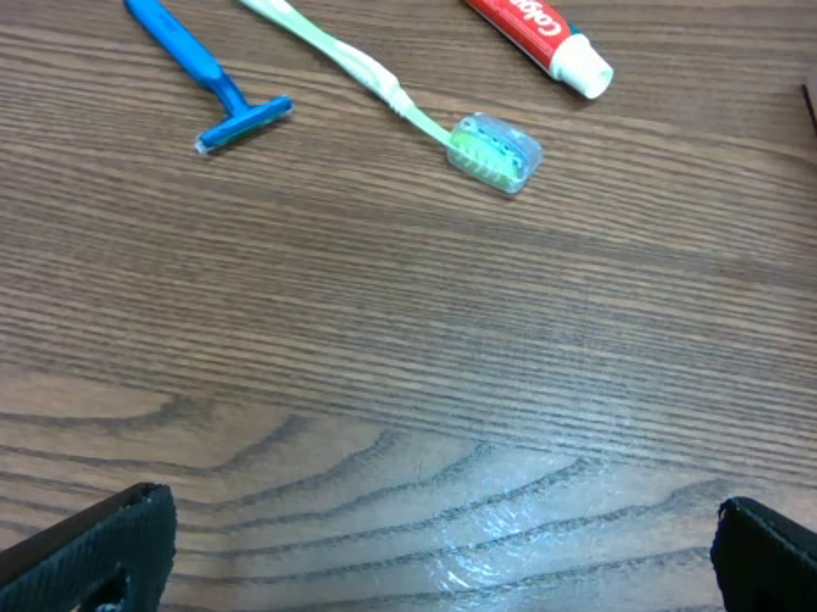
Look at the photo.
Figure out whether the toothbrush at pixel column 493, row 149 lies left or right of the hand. Right.
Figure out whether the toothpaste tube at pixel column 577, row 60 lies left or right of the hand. Right.
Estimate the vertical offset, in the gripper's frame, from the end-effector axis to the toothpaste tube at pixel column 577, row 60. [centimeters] 6.4 centimeters up.
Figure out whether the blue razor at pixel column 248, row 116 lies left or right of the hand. Left.
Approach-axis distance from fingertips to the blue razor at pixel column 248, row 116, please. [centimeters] 17.0 centimeters.
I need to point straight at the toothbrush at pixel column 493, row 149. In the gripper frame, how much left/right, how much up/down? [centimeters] 2.1 centimeters right / 3.2 centimeters up.
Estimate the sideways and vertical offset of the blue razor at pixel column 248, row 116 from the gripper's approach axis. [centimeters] 7.8 centimeters left / 4.4 centimeters up.
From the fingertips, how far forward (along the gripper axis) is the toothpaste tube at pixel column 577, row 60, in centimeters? 21.0 centimeters.
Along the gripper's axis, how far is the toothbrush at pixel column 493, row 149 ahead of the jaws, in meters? 0.165 meters.
